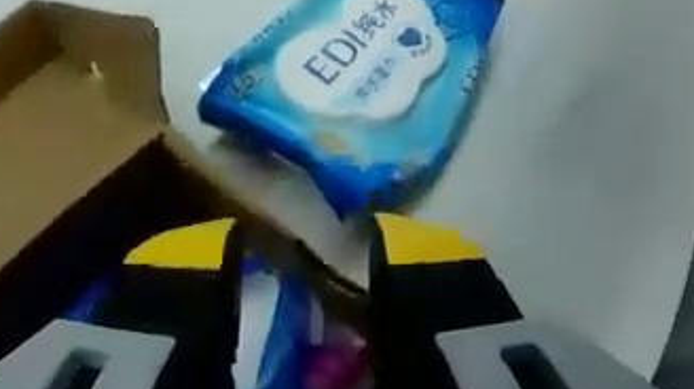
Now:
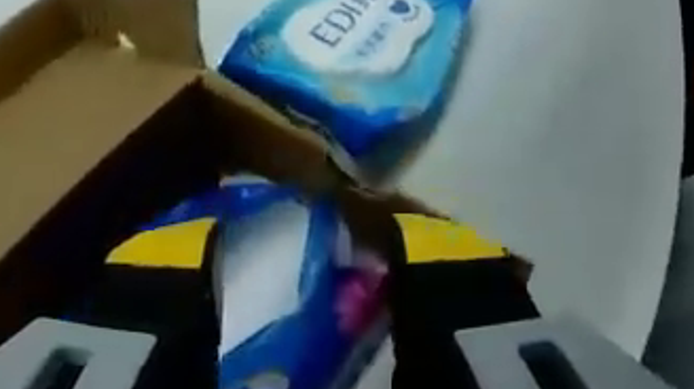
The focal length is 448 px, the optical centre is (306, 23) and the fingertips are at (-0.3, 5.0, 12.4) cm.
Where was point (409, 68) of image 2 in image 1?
[414, 113]
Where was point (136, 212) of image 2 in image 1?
[103, 266]
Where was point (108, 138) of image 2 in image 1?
[73, 188]
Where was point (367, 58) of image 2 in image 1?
[366, 99]
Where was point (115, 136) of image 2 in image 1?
[79, 187]
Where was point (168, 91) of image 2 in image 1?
[130, 147]
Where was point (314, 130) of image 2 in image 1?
[295, 188]
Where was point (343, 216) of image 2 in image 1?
[315, 293]
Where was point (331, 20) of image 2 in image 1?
[329, 51]
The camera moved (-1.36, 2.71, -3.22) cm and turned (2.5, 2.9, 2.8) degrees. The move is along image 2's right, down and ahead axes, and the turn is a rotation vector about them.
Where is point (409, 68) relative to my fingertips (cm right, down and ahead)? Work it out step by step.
In image 1: (414, 113)
Lens distortion: small
Without the rotation = (414, 113) rotated by (-2.5, -2.9, -2.8) degrees = (396, 128)
Parallax in y = 128 − 68 = 60 px
Pixels from centre = 128 − 23 = 105 px
Depth = (focal length × move down − pixels from centre × move ahead) ÷ parallax = (448 × 2.71 − 105 × (-3.22)) ÷ 60 = (1214.08 − (-338.1)) ÷ 60 = 1552.18 ÷ 60 = 25.9 cm
Right of the camera = (x − centre x) × depth ÷ focal length = (409 − 306) × 25.9 ÷ 448 = 6.0 cm
Down from the camera = (y − centre y) × depth ÷ focal length = (68 − 23) × 25.9 ÷ 448 = 2.6 cm
From the fingertips = (right, down, depth) − fingertips = (6.0, 2.6, 25.9) − (-0.3, 5.0, 12.4) = (6.3, -2.4, 13.5) cm
If I closed now, would that point be between the fingertips? no
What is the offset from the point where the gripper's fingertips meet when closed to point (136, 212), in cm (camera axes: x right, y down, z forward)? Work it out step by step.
In image 1: (103, 266)
Lens distortion: too large to triangulate
Depth by eye ≈ 17.2 cm
Right of the camera ≈ -7.4 cm
Down from the camera ≈ 8.2 cm
From the fingertips = (right, down, depth) − fingertips = (-7.4, 8.2, 17.2) − (-0.3, 5.0, 12.4) = (-7.1, 3.2, 4.8) cm
If I closed now, would that point be between the fingertips? no
